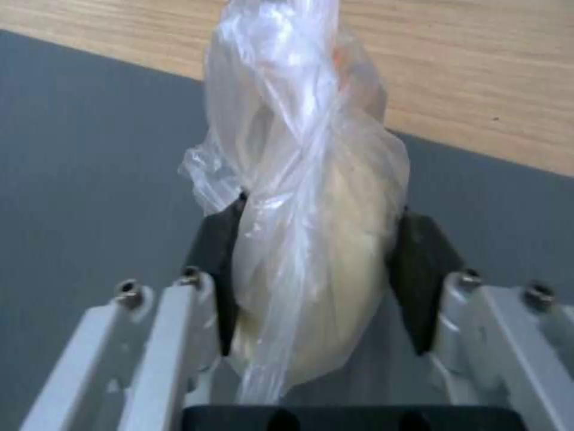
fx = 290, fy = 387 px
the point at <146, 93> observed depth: 19 centimetres
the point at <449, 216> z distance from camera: 16 centimetres
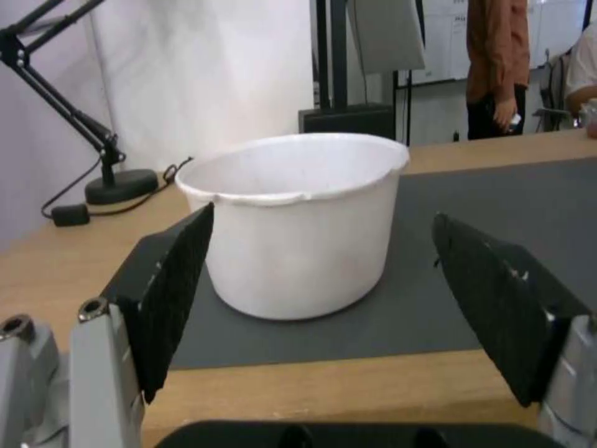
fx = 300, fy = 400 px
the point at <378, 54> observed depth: 187 centimetres
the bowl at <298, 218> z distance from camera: 22 centimetres
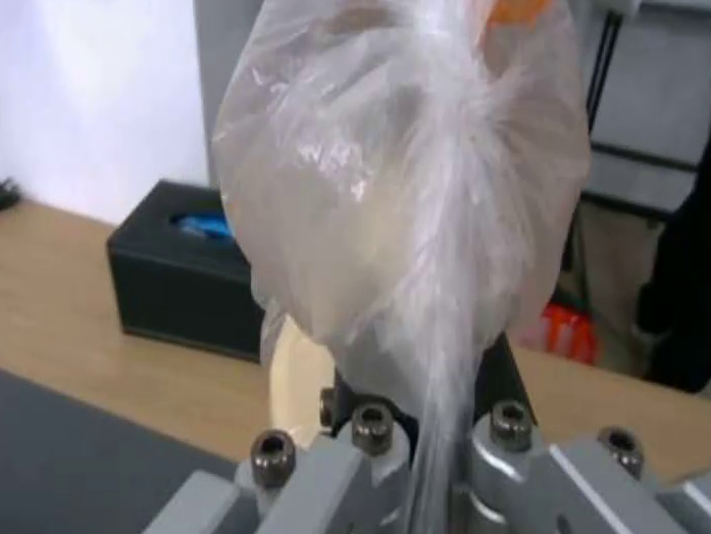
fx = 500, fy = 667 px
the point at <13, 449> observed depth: 47 centimetres
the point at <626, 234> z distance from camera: 258 centimetres
